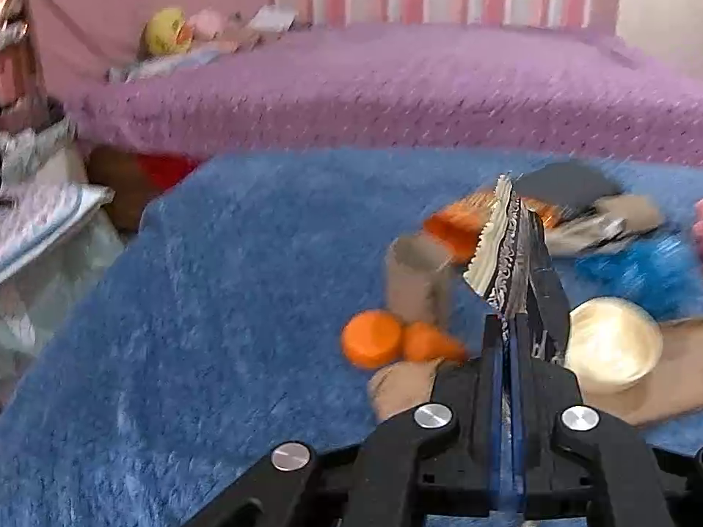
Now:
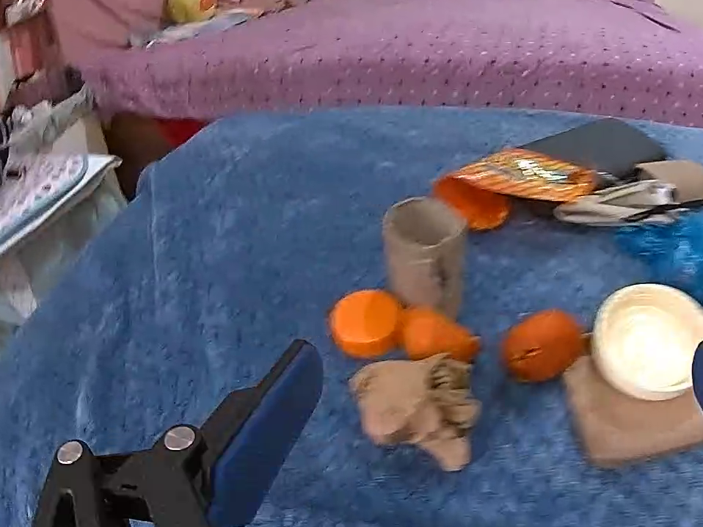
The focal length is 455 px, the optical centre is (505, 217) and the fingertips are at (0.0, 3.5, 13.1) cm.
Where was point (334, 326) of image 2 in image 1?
[346, 342]
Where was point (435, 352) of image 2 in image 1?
[434, 356]
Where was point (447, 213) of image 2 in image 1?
[437, 245]
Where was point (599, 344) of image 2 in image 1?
[566, 348]
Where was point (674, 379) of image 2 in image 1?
[629, 373]
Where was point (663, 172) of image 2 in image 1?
[616, 207]
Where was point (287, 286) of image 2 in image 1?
[301, 310]
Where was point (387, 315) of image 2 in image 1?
[390, 331]
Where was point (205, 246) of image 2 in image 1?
[222, 276]
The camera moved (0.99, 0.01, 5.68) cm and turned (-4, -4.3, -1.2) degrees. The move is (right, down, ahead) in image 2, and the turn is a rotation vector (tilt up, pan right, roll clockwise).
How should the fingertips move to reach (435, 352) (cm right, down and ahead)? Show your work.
Match in image 1: (434, 356)
Lens distortion: small
Without the rotation = (434, 356) rotated by (4, 4.3, 1.2) degrees = (467, 320)
Parallax in x = 467 - 435 = 32 px
Pixels from centre = 467 - 505 = -38 px
Depth = (focal length · move right - pixels from centre · move ahead) / parallax = (455 · 0.99 - (-38) · 5.68) / 32 = (450.45 - (-215.84)) / 32 = 666.29 / 32 = 20.8 cm
Right of the camera ≈ -3.3 cm
Down from the camera ≈ 6.4 cm
Offset = (right, down, depth) - fingertips = (-3.3, 6.4, 20.8) - (0.0, 3.5, 13.1) = (-3.3, 2.9, 7.7) cm
Would the fingertips close on that exact spot? no
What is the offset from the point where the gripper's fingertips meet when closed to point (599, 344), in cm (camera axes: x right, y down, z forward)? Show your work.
Match in image 1: (566, 348)
Lens distortion: small
Without the rotation = (566, 348) rotated by (4, 4.3, 1.2) degrees = (597, 317)
Parallax in y = 317 - 344 = -27 px
Pixels from centre = 317 - 217 = 100 px
Depth = (focal length · move down - pixels from centre · move ahead) / parallax = (455 · 0.01 - 100 · 5.68) / (-27) = (4.55 - 568) / (-27) = -563.45 / (-27) = 20.9 cm
Right of the camera ≈ 4.5 cm
Down from the camera ≈ 6.1 cm
Offset = (right, down, depth) - fingertips = (4.5, 6.1, 20.9) - (0.0, 3.5, 13.1) = (4.5, 2.6, 7.8) cm
Would the fingertips close on that exact spot? no
